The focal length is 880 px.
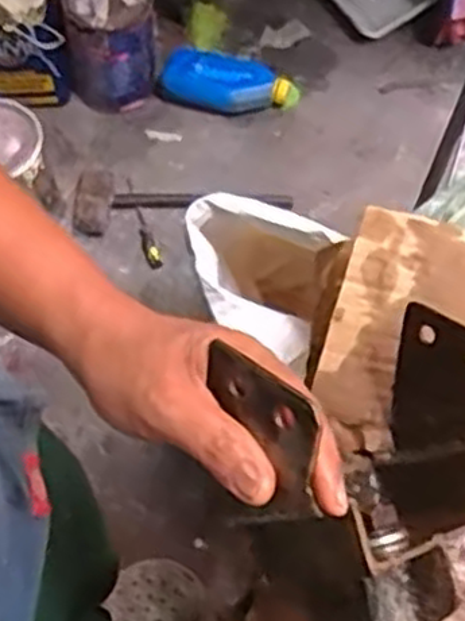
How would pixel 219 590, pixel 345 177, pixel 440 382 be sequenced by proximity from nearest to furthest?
1. pixel 440 382
2. pixel 219 590
3. pixel 345 177

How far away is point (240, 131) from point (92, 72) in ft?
1.01

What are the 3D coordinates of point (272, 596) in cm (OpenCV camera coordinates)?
(2.2, 15.6, 47.5)

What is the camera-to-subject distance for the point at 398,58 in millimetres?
1842

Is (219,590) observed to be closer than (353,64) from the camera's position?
Yes

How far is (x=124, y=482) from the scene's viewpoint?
1442 millimetres

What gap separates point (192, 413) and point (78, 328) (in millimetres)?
75

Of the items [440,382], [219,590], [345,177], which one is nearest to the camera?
[440,382]

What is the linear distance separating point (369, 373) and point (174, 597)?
91.8 cm

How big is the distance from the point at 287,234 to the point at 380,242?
613 mm

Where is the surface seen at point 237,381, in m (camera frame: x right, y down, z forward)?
(0.002, 0.031, 0.380)

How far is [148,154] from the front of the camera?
68.05 inches

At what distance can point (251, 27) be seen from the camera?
188.0 cm

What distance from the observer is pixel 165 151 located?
1.73 meters

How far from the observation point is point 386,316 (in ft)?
1.72

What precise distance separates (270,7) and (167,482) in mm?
1037

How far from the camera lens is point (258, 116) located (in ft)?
5.85

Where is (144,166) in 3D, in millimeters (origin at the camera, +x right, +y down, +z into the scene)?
(-170, -279, 1723)

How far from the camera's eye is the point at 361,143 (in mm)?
1734

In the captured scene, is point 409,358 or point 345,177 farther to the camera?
point 345,177

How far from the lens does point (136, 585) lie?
1338mm

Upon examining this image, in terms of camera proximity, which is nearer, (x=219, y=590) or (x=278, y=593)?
(x=278, y=593)

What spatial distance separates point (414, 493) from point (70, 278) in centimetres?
20.8
